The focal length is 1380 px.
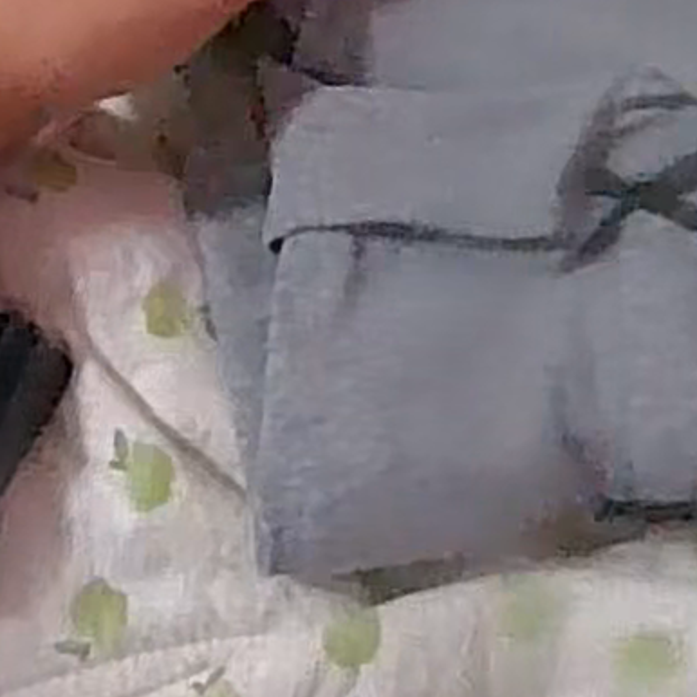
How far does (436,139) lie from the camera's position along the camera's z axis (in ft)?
1.258

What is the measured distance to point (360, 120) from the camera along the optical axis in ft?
1.259

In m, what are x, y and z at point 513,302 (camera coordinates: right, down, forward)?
(0.044, -0.012, 0.367)

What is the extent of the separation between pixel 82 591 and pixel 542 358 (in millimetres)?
132

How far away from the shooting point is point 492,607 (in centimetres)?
37.6

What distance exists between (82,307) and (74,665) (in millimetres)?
90

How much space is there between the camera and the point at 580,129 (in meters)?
0.379

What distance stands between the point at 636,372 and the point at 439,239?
6.4cm

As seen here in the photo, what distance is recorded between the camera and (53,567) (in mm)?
360

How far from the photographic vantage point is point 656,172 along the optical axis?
14.73 inches

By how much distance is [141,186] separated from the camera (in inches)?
15.23

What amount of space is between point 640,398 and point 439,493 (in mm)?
57

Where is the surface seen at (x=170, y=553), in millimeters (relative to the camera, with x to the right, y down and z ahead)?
(-45, 51, 361)

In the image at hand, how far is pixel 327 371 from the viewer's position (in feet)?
1.174

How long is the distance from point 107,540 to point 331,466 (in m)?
0.062

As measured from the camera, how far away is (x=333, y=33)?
15.20 inches

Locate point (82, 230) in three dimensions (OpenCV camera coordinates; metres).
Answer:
(-0.071, -0.032, 0.369)

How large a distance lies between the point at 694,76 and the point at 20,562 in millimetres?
220
